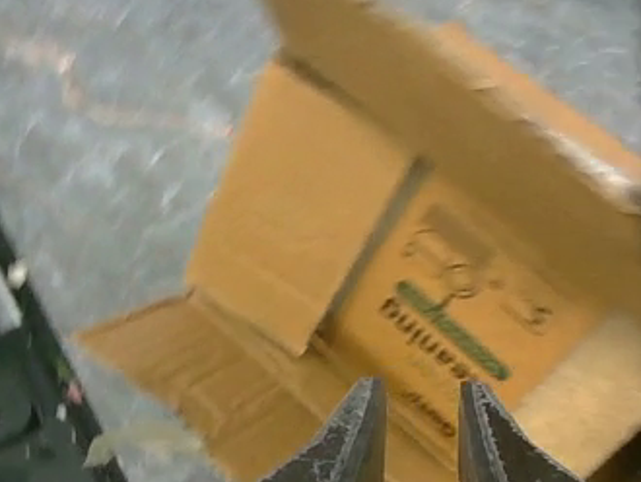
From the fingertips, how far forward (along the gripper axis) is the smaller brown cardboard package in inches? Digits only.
3.9
